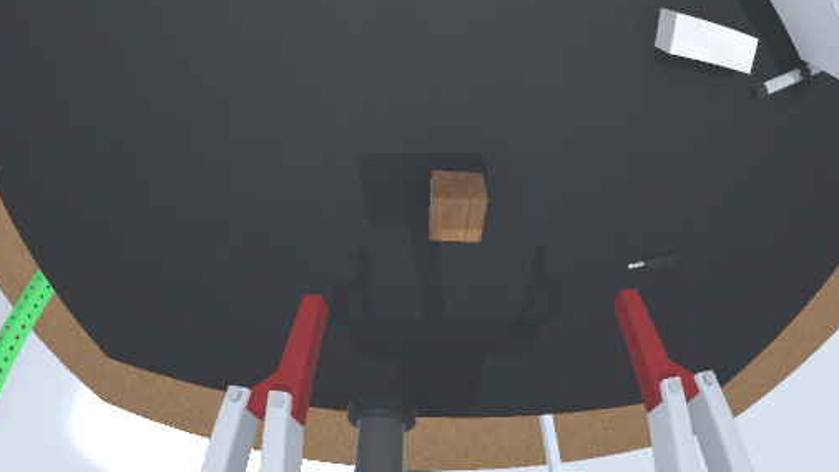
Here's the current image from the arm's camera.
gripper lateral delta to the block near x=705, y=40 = 12.8 centimetres right
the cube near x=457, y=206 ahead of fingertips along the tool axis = 7.7 centimetres
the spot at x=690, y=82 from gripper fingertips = 18.4 centimetres
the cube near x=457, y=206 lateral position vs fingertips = 0.4 centimetres left
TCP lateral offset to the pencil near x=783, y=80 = 21.6 centimetres right
